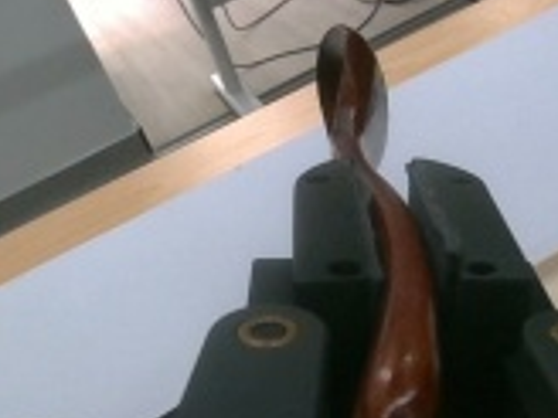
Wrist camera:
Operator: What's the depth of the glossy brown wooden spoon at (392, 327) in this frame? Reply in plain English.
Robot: I'd estimate 85 millimetres.
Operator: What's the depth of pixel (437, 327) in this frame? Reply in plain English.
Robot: I'd estimate 87 millimetres.
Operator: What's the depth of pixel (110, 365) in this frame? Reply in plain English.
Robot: I'd estimate 396 millimetres.
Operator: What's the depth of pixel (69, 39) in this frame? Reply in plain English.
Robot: I'd estimate 1738 millimetres.
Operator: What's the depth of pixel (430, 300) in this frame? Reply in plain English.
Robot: I'd estimate 89 millimetres.
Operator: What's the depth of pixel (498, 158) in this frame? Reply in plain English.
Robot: I'd estimate 433 millimetres.
